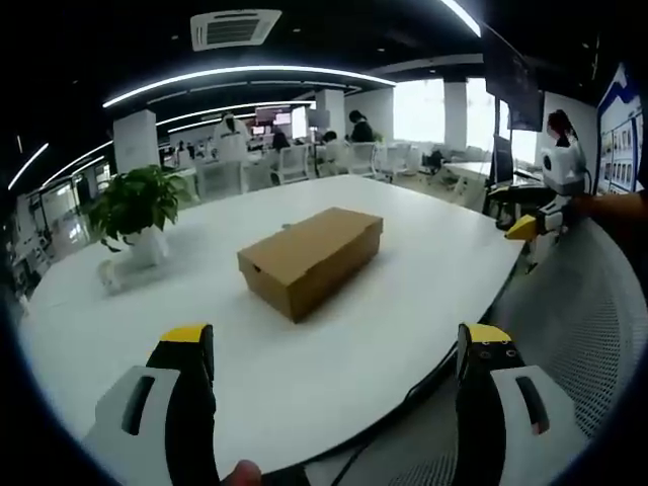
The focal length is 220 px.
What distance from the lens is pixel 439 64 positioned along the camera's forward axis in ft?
10.28

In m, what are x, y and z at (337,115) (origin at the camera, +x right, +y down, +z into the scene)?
(0.109, -3.873, 6.239)

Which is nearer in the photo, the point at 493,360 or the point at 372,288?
the point at 493,360

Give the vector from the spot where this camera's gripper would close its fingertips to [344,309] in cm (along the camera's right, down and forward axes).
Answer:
(2.1, 8.3, 24.8)

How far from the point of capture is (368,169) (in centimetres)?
325.6

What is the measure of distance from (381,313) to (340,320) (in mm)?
73

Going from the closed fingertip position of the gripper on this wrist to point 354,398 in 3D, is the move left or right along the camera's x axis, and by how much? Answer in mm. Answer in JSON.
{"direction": "right", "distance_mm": 29}

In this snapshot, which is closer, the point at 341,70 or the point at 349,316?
the point at 349,316

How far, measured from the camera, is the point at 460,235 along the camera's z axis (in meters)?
0.60

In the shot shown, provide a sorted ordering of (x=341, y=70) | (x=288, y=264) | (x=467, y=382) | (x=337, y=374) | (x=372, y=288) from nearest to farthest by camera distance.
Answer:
(x=467, y=382) < (x=337, y=374) < (x=288, y=264) < (x=372, y=288) < (x=341, y=70)

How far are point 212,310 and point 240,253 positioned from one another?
134mm

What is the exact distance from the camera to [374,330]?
325 mm

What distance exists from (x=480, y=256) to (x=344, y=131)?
22.725 feet

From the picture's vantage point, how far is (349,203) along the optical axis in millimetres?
892

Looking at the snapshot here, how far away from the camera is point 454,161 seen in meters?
3.86

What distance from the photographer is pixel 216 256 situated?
540 millimetres

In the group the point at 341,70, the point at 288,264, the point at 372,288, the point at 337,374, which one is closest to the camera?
the point at 337,374

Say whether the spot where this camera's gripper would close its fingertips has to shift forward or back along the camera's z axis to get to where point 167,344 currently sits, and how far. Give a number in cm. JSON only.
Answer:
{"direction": "back", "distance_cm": 5.5}

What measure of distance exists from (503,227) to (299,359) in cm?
78.6

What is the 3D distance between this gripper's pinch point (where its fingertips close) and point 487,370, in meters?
0.09

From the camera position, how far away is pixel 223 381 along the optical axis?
23.0cm

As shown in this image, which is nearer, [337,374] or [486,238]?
[337,374]

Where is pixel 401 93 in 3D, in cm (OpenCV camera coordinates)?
(185.3, -390.6, 479.9)

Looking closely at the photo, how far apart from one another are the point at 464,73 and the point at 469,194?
12.121 feet

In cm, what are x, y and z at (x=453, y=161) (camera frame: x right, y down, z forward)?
(251.8, -156.2, 387.5)

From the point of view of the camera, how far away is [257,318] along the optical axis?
0.35m

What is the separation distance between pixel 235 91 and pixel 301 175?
4.13 meters
